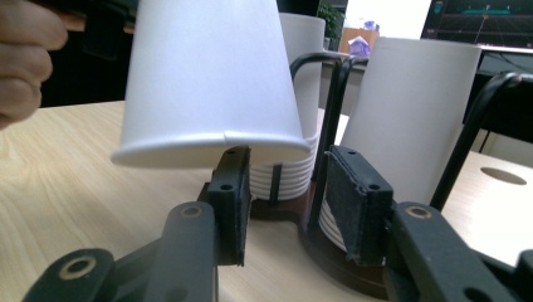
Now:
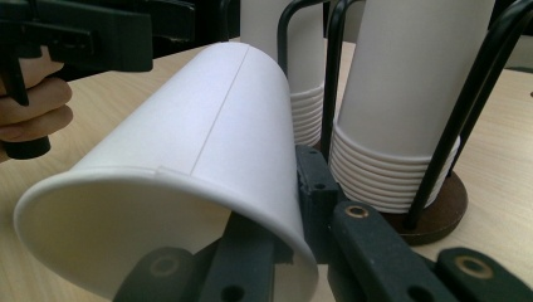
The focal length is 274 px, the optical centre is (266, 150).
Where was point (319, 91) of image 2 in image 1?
[314, 140]
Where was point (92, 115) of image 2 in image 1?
[62, 143]
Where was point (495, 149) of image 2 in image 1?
[463, 213]
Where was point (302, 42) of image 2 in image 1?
[302, 94]
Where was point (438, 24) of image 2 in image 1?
[434, 88]
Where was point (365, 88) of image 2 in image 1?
[365, 139]
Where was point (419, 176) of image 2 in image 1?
hidden
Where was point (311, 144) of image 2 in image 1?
[299, 193]
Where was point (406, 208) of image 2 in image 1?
hidden
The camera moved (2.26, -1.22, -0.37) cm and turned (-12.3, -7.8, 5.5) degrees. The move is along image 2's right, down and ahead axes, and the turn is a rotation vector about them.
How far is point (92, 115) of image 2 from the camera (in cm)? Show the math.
Same point in image 1: (62, 143)
Lens distortion: small
With the camera's turn undone = (62, 143) rotated by (12.3, 7.8, -5.5) degrees = (109, 103)
Shift in x = 109 - 92 = 17 px
Pixels from centre = 109 - 266 = -157 px
Depth = (focal length · move right - pixels from centre · move ahead) / shift = (274 · 2.26 - (-157) · (-0.37)) / 17 = (619.24 - 58.09) / 17 = 561.15 / 17 = 33.0 cm
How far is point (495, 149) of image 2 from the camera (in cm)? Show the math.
Same point in image 1: (463, 213)
Lens distortion: small
With the camera's turn undone = (463, 213) rotated by (12.3, 7.8, -5.5) degrees = (524, 134)
Shift in x = 524 - 495 = 29 px
Pixels from centre = 524 - 266 = 258 px
Depth = (focal length · move right - pixels from centre · move ahead) / shift = (274 · 2.26 - 258 · (-0.37)) / 29 = (619.24 - (-95.46)) / 29 = 714.7 / 29 = 24.6 cm
